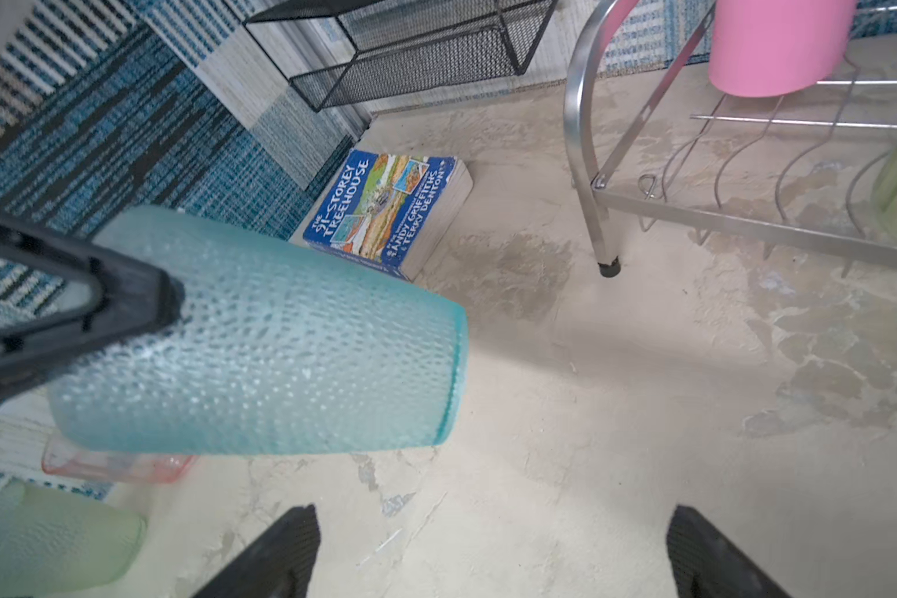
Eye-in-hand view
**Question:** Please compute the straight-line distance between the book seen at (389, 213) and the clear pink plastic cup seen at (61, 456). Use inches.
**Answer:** 14.0 in.

